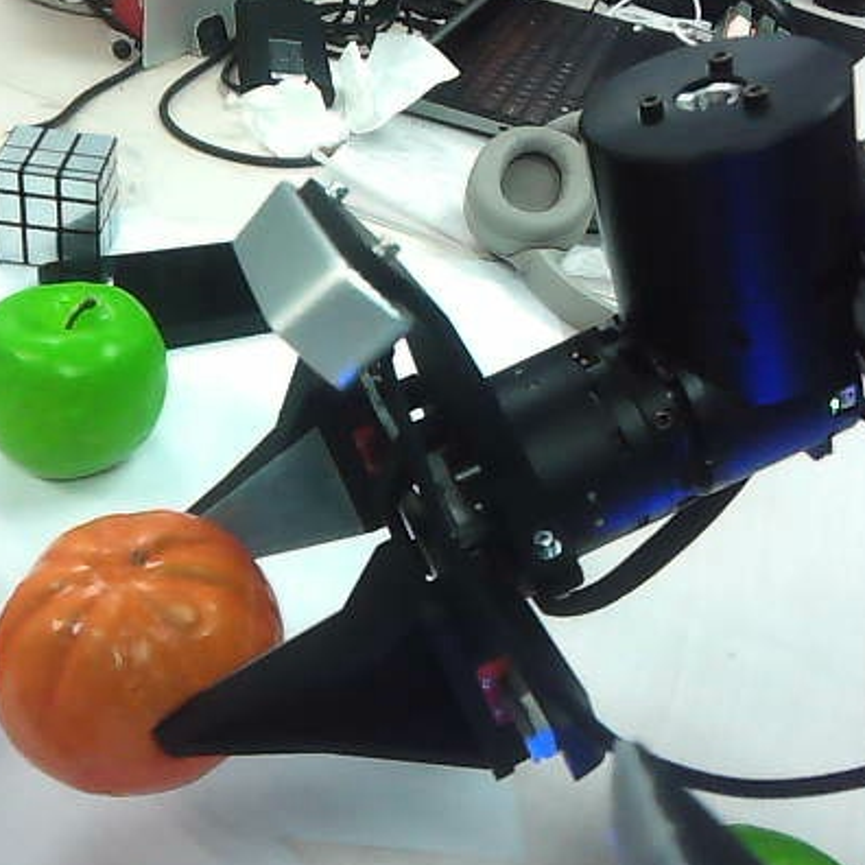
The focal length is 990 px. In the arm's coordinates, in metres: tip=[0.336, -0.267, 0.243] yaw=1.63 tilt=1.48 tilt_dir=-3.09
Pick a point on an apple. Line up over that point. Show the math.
Apple: pixel (68, 357)
Spot straight below the gripper: below the image
Error right in the image ~ -0.084 m
Error up in the image ~ 0.257 m
Image right, in the arm's axes = (cos(yaw), sin(yaw)) = (cos(1.63), sin(1.63)) = (-0.059, 0.998)
Image up, in the arm's axes = (-sin(yaw), cos(yaw)) = (-0.998, -0.059)
Move = error right * image right + error up * image up = -0.084 * (-0.059, 0.998) + 0.257 * (-0.998, -0.059) = (-0.252, -0.099) m
Target = tip + move = (0.336, -0.267) + (-0.252, -0.099) = (0.084, -0.366) m
Length of the move = sqrt((-0.252)**2 + (-0.099)**2) = 0.271 m
Already lined up (within 0.02 m)? 0.271 >= 0.02, so no
